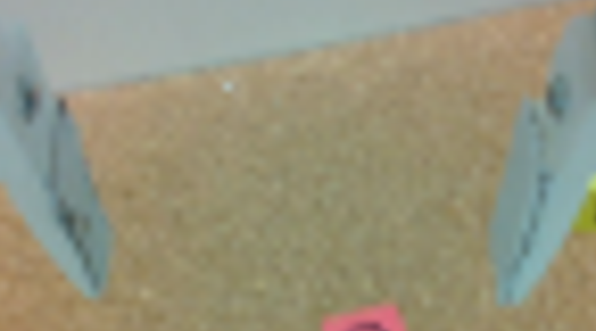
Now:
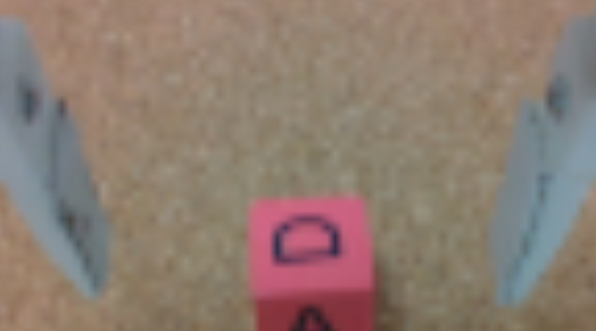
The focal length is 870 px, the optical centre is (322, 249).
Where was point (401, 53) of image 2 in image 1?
[383, 180]
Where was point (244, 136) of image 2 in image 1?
[287, 263]
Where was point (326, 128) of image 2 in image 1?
[344, 247]
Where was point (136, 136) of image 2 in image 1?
[210, 277]
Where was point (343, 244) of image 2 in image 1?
out of view
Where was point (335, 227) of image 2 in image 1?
[383, 329]
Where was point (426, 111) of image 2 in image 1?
[411, 222]
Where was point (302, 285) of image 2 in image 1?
out of view
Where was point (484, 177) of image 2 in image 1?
[462, 265]
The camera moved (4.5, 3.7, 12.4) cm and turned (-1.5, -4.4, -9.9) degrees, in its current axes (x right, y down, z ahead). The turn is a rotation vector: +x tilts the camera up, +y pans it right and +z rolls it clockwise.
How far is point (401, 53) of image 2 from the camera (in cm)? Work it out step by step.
In image 1: (383, 180)
Lens distortion: small
Corrected for the turn = (383, 180) rotated by (1.5, 4.4, 9.9) degrees = (464, 174)
Shift in y = 174 - 53 = 121 px
Pixels from centre = 174 - 249 = -75 px
Depth = (focal length × move down - pixels from centre × move ahead) / shift = (870 × 3.7 - (-75) × 12.4) / 121 = (3219 - (-930)) / 121 = 4149 / 121 = 34.3 cm
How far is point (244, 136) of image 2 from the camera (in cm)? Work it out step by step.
In image 1: (287, 263)
Lens distortion: small
Corrected for the turn = (287, 263) rotated by (1.5, 4.4, 9.9) degrees = (354, 240)
Shift in x = 354 - 244 = 110 px
Pixels from centre = 354 - 322 = 32 px
Depth = (focal length × move right - pixels from centre × move ahead) / shift = (870 × 4.5 - 32 × 12.4) / 110 = (3915 - 396.8) / 110 = 3518.2 / 110 = 32.0 cm
